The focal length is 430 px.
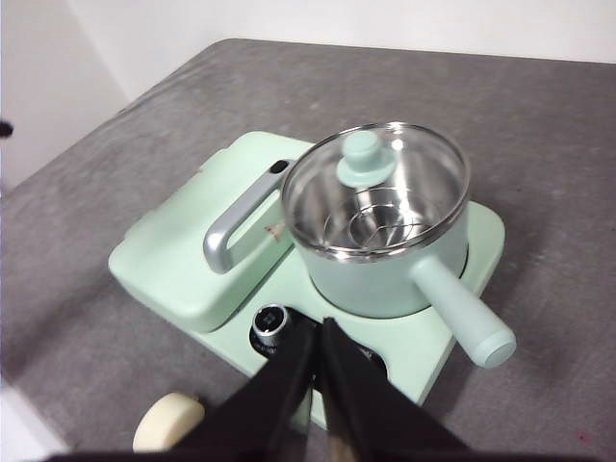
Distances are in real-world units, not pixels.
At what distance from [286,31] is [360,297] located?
2.493 ft

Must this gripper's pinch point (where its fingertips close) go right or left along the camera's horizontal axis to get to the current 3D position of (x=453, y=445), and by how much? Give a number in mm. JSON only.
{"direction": "right", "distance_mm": 20}

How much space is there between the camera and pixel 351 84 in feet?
2.486

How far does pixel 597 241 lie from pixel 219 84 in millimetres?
721

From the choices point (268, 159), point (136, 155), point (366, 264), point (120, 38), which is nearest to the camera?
point (366, 264)

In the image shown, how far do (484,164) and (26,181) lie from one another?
2.574ft

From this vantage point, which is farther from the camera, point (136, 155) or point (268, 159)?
point (136, 155)

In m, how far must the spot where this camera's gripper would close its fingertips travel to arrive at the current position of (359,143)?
0.233

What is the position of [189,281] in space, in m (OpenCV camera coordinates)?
(-0.120, 0.049, 0.413)

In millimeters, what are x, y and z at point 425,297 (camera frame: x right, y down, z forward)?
(82, 51, 323)

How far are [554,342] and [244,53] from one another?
0.835 meters

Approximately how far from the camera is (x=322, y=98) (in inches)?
29.46

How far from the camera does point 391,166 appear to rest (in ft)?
1.124

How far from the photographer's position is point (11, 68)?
1.290 metres

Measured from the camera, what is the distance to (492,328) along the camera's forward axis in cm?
27.4

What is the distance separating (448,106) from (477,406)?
0.441 meters

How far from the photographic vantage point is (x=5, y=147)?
1.369 meters

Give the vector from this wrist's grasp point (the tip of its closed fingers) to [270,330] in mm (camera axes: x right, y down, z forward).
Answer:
(-39, 57, 248)

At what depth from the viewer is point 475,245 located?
0.401 meters

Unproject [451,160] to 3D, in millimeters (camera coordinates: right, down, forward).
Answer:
(112, -57, 358)

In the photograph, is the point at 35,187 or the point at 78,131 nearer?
the point at 35,187

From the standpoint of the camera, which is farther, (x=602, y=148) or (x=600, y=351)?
(x=602, y=148)

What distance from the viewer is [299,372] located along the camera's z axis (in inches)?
3.59

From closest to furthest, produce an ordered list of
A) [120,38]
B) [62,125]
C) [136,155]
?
[136,155] < [120,38] < [62,125]

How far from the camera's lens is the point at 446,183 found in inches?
14.06

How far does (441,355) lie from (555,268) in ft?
0.566

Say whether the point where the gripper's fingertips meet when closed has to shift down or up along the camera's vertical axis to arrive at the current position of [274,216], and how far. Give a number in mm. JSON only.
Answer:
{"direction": "up", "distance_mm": 44}
